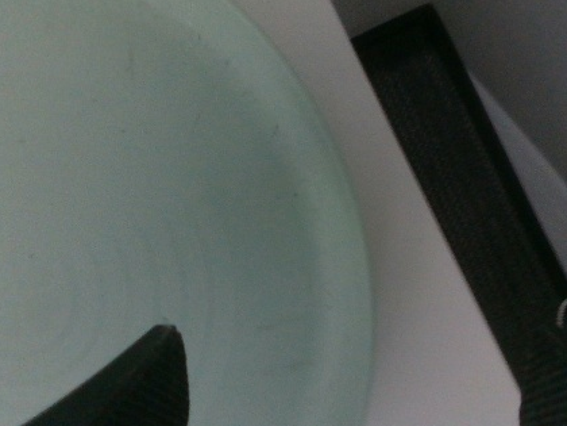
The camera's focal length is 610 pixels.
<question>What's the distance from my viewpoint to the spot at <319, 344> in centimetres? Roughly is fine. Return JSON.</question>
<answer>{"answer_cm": 16}</answer>
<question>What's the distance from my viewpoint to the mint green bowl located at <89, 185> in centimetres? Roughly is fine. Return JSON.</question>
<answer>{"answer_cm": 17}</answer>
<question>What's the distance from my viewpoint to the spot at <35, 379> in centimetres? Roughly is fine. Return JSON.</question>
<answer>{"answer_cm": 18}</answer>
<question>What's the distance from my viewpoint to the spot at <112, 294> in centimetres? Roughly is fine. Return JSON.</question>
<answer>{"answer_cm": 17}</answer>
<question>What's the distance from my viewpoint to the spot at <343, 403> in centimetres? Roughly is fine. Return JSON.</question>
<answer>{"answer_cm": 16}</answer>
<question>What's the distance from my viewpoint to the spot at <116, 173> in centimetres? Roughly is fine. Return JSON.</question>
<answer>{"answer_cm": 17}</answer>
